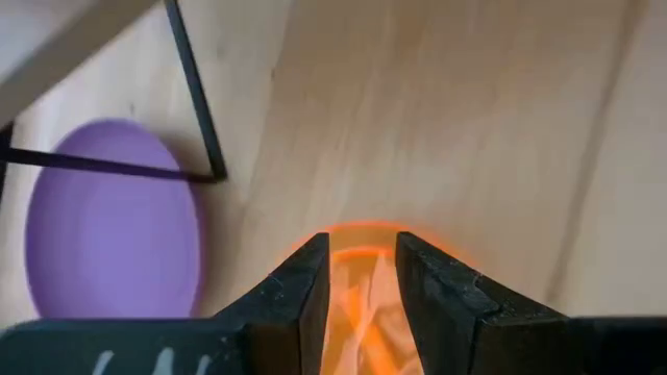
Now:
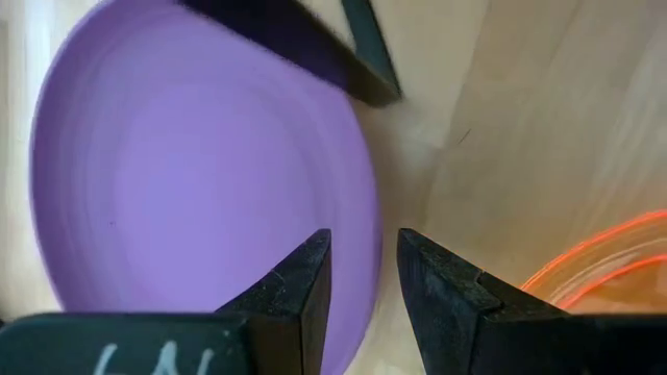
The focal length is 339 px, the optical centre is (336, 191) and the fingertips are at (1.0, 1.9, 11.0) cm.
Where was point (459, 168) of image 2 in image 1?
[257, 216]
